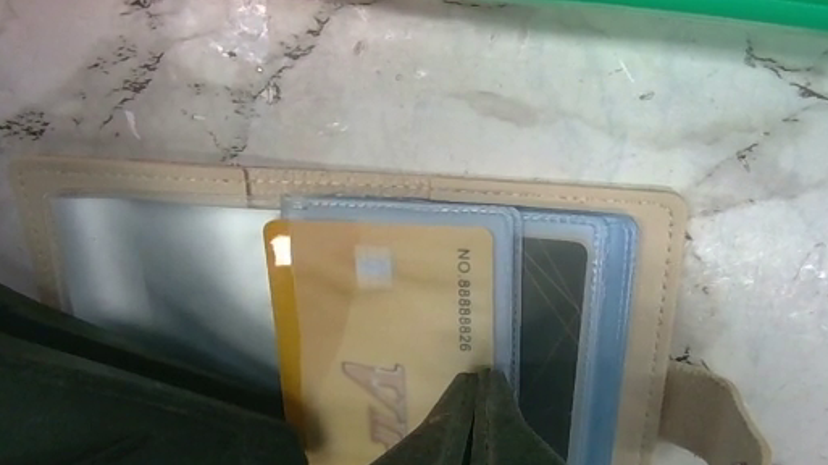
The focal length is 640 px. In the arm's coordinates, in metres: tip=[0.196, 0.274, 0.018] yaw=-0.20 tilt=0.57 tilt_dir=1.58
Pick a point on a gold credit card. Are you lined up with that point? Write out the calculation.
Gold credit card: pixel (383, 307)
Going straight down, the gripper lands at: (487, 364)
Offset right in the picture: about -0.023 m
Offset up in the picture: about 0.018 m
Picture right, in the arm's axes = (cos(yaw), sin(yaw)) = (cos(-0.20), sin(-0.20)) = (0.980, -0.199)
Picture up, in the arm's axes = (-sin(yaw), cos(yaw)) = (0.199, 0.980)
Move = offset right * picture right + offset up * picture up = -0.023 * (0.980, -0.199) + 0.018 * (0.199, 0.980) = (-0.019, 0.022) m
Target = tip + move = (0.196, 0.274) + (-0.019, 0.022) = (0.177, 0.296) m
Length of the move = sqrt((-0.019)^2 + 0.022^2) = 0.029 m
Lined up (within 0.02 m)? 0.029 >= 0.02, so no
